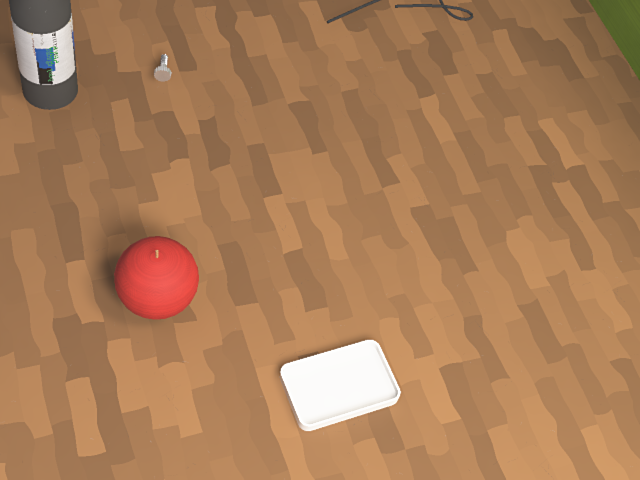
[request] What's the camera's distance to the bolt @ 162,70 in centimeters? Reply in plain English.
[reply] By my estimate, the bolt @ 162,70 is 117.3 cm from the camera.
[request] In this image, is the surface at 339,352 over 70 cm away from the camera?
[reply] Yes
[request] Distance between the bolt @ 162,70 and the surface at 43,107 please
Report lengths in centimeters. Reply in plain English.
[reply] A string stretched from the bolt @ 162,70 to the surface at 43,107 would measure 13.7 cm.
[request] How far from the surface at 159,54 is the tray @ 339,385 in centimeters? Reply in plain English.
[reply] The actual distance between the tray @ 339,385 and the surface at 159,54 is close to 45.9 cm.
